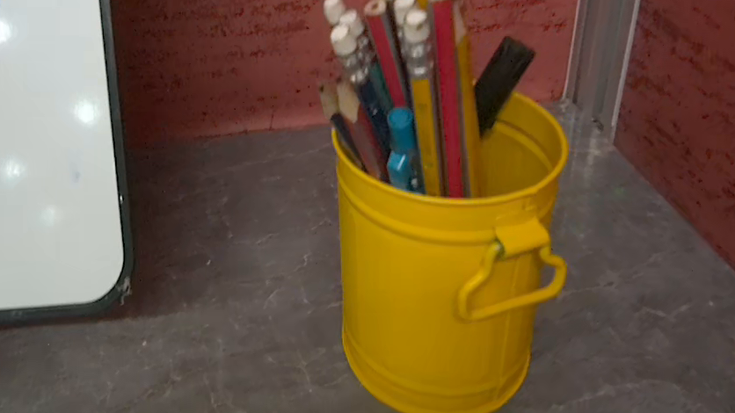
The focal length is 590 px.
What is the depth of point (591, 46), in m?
0.481
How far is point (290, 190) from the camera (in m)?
0.416
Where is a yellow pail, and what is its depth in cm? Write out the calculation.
Position in the image: (446, 264)
Edge pixels: (342, 264), (553, 254)
Size in pixels = sqrt((553 - 342)^2 + (264 - 254)^2) = 211 px
Physical size: about 8.5 cm
Distance from the camera = focal length * physical size / size in pixels = 590 * 8.5 / 211 = 23.8 cm
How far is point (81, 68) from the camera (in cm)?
25.7
